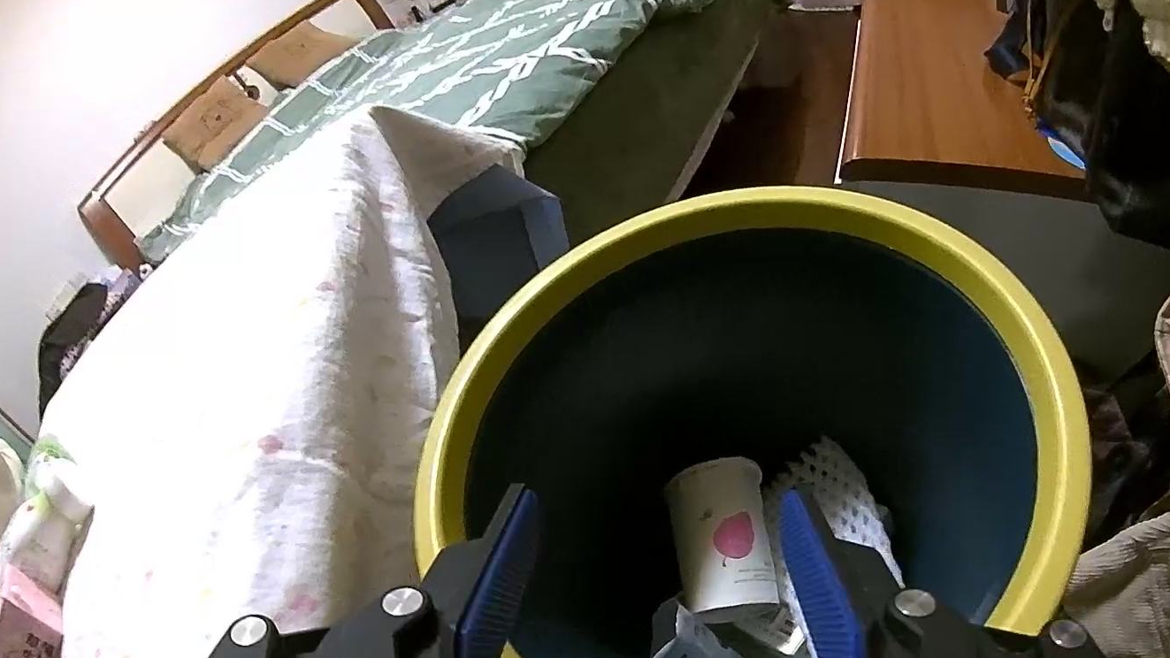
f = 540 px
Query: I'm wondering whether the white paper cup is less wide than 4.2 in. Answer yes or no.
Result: yes
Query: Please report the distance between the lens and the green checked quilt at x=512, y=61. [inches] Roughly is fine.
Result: 36 in
